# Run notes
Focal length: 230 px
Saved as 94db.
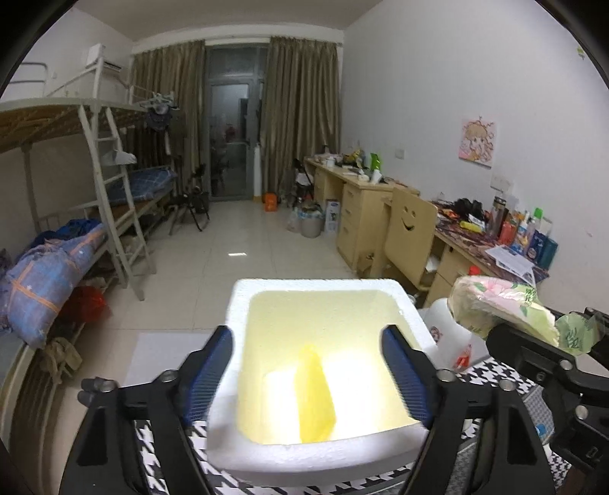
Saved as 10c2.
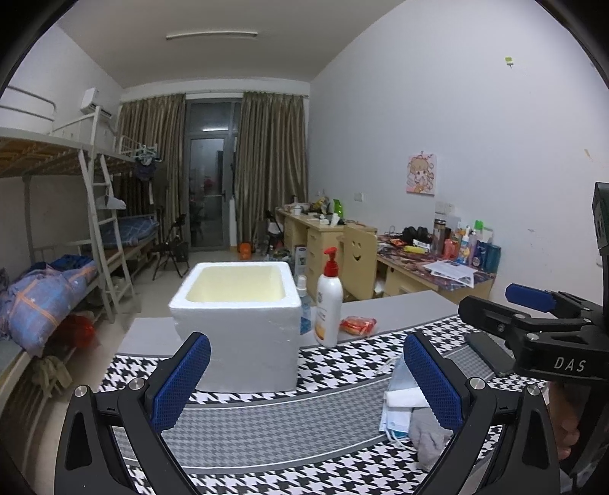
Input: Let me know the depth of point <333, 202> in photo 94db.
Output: Roughly 2427mm
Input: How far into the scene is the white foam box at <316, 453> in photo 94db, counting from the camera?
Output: Roughly 97mm
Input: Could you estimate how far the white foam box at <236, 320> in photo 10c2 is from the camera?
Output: Roughly 278mm
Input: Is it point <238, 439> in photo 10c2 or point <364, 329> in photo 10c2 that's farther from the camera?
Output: Point <364, 329> in photo 10c2
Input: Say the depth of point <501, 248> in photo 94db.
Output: Roughly 812mm
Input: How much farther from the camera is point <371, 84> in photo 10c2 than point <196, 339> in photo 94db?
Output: 1463mm
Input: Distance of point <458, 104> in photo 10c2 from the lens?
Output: Roughly 1018mm
